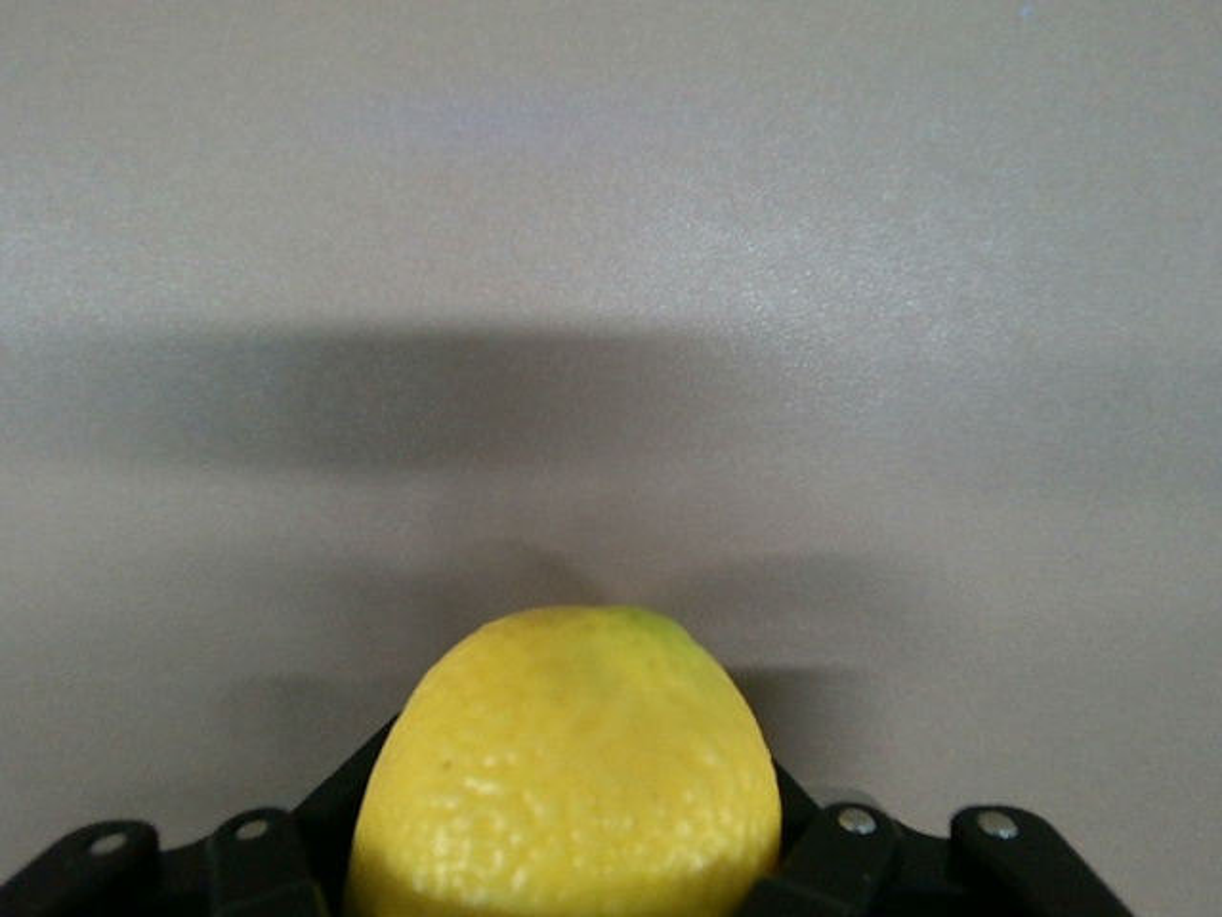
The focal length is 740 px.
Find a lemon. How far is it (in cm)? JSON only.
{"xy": [575, 765], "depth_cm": 10.1}
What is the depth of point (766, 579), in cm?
16.0
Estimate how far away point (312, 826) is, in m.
0.109
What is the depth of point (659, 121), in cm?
14.7
